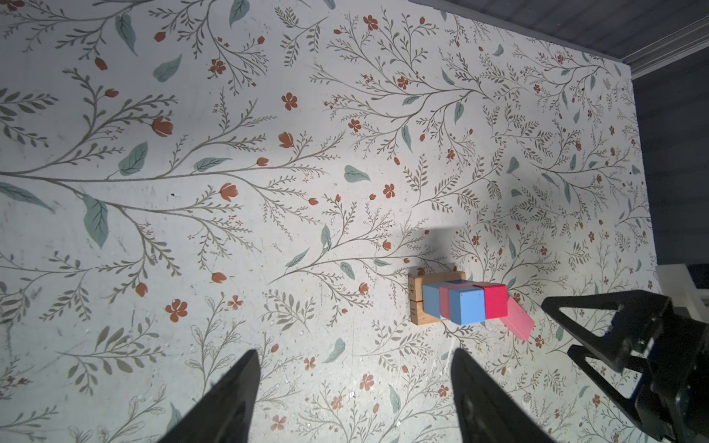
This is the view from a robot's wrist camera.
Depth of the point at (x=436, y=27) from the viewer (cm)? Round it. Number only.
34
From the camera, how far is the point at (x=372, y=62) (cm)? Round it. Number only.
30
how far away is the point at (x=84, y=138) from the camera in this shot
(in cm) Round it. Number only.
20
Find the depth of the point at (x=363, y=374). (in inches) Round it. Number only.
11
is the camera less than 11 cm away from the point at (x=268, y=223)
no
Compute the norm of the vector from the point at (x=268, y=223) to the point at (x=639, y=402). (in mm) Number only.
369
